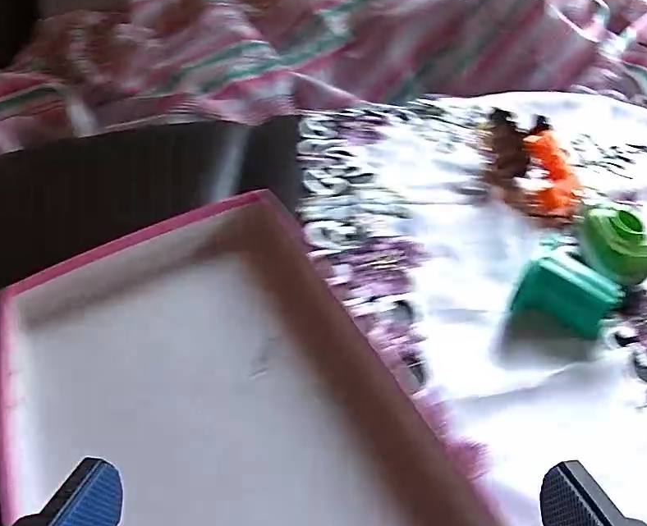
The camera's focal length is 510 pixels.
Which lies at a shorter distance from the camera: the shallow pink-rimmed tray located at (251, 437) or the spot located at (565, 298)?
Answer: the shallow pink-rimmed tray
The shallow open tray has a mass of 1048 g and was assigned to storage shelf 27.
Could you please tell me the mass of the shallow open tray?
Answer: The shallow open tray has a mass of 1048 g.
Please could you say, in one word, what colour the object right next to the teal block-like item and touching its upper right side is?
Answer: Green
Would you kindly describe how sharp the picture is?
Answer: The picture is rather blurry, with soft, smeared detail.
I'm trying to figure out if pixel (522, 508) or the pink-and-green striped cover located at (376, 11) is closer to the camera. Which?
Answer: pixel (522, 508)
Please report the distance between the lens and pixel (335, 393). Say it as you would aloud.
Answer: twenty-five centimetres
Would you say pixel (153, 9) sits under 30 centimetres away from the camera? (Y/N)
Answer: N
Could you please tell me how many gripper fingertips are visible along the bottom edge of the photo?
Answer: There are two gripper fingertips visible.
